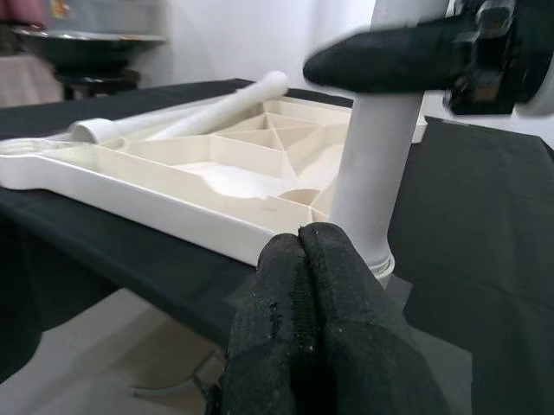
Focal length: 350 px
depth at pixel [231, 176]:
0.367 m
viewer distance to pixel [401, 150]:
0.184 m
Distance (pixel [231, 176], pixel [181, 295]):
0.169 m
depth offset pixel [147, 135] relative to pixel [181, 295]:
0.146 m
which nearer pixel [123, 210] vs pixel [170, 125]:
pixel [123, 210]
